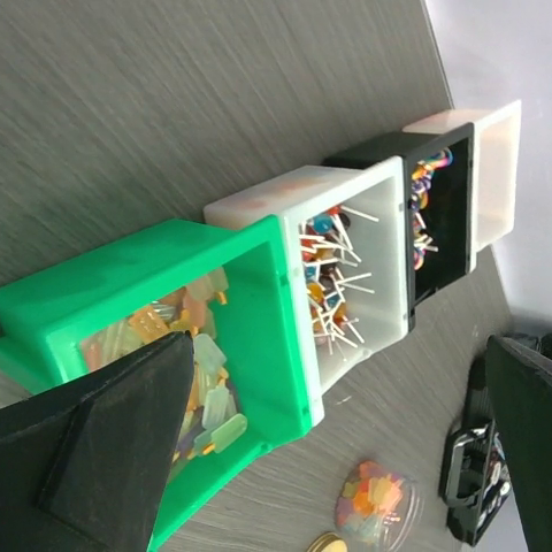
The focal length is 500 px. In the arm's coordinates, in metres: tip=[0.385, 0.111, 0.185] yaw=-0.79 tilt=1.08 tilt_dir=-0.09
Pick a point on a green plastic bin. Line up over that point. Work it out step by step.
Green plastic bin: at (70, 299)
Where the gripper would land: (159, 291)
Offset right in the picture ≈ -0.023 m
Offset up in the picture ≈ -0.002 m
Picture right, in the arm's axes = (cos(yaw), sin(yaw)) = (cos(-0.79), sin(-0.79)) = (0.704, -0.710)
Picture up, in the arm's axes = (-sin(yaw), cos(yaw)) = (0.710, 0.704)
Move = offset right × picture right + offset up × picture up = -0.023 × (0.704, -0.710) + (-0.002) × (0.710, 0.704) = (-0.018, 0.015) m
New position = tip + move = (0.385, 0.111) + (-0.018, 0.015) = (0.367, 0.126) m
Distance to move = √((-0.018)² + 0.015²) = 0.023 m
Lined up before moving (within 0.02 m)? 0.023 ≥ 0.02, so no
